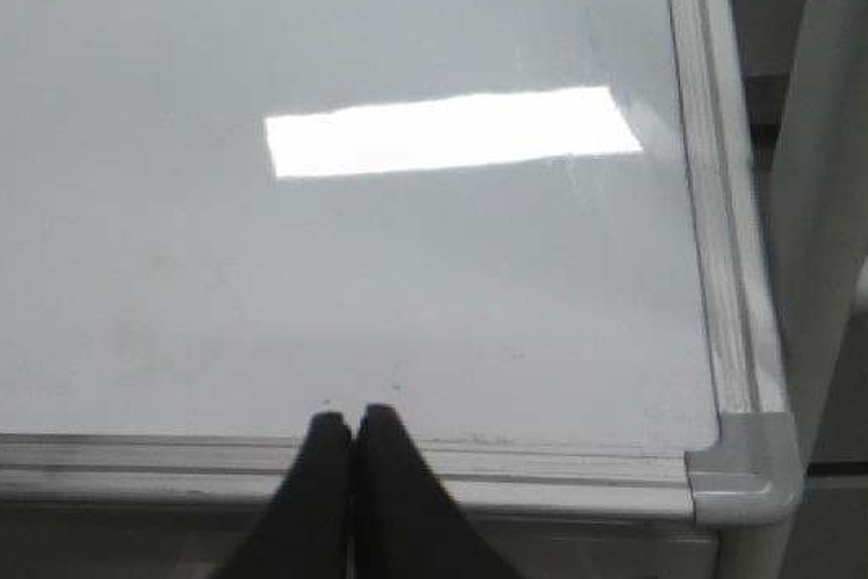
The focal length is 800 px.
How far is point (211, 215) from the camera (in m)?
0.28
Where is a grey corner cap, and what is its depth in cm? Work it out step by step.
Pixel: (746, 480)
Edge pixels: (689, 472), (800, 466)
Apparent size = sqrt((800 - 689)^2 + (472 - 466)^2) = 111 px
True size: about 3.1 cm
Distance from the camera = focal length * true size / apparent size = 800 * 3.1 / 111 = 22.3 cm
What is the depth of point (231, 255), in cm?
27.3
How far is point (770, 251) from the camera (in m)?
0.25
